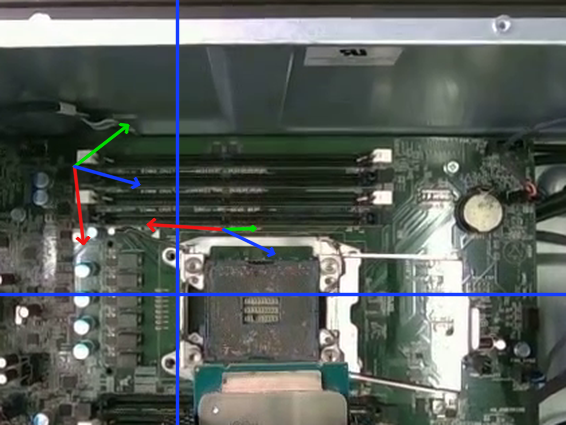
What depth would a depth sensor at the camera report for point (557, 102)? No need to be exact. About 0.22 meters.
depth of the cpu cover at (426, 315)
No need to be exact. About 0.28 meters.
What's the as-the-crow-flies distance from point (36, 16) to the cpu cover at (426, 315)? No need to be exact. About 0.23 meters.
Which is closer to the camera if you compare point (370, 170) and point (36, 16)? Point (36, 16).
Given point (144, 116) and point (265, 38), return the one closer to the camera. Point (265, 38).
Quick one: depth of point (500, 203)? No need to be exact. About 0.29 meters.
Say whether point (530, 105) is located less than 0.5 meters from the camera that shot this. Yes.
